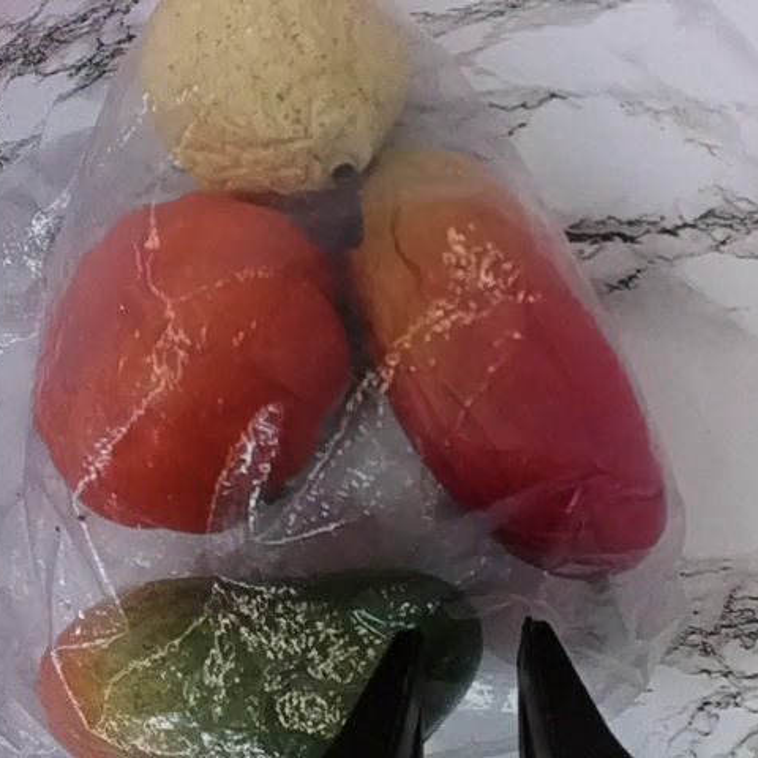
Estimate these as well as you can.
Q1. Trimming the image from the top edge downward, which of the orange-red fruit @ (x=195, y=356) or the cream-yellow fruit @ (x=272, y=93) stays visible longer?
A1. The orange-red fruit

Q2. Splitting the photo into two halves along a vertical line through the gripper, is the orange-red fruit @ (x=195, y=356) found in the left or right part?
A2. Left

